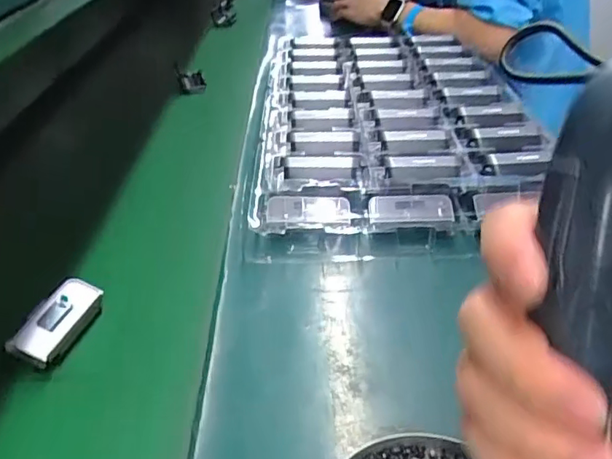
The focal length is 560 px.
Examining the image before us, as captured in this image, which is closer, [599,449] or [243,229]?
[599,449]

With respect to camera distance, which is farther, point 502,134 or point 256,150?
point 256,150

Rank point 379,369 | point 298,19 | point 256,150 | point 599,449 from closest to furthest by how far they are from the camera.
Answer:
point 599,449
point 379,369
point 256,150
point 298,19

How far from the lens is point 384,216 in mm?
494

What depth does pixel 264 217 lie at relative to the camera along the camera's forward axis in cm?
50.3

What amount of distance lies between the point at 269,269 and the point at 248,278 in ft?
0.069

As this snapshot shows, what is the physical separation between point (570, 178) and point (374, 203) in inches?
12.25

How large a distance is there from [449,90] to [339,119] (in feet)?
0.504

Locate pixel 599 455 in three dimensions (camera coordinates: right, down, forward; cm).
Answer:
(9.5, 7.3, 18.1)

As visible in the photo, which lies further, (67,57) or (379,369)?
(67,57)

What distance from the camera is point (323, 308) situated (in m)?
0.427

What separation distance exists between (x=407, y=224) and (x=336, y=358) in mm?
156

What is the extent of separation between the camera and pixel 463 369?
213 mm

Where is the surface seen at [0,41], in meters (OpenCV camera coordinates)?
(-0.615, -0.379, 1.126)

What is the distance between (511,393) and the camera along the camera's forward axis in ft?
0.632

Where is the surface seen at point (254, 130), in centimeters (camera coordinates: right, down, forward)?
(-6.4, -12.2, 69.3)

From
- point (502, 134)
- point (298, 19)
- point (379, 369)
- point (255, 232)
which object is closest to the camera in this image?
point (379, 369)

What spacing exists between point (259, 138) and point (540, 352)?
549 mm

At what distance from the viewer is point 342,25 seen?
1.130 meters

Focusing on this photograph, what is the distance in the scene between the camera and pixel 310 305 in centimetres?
42.9

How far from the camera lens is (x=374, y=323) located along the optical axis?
41.3 cm

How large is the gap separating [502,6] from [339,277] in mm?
588

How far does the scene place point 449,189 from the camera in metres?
0.505
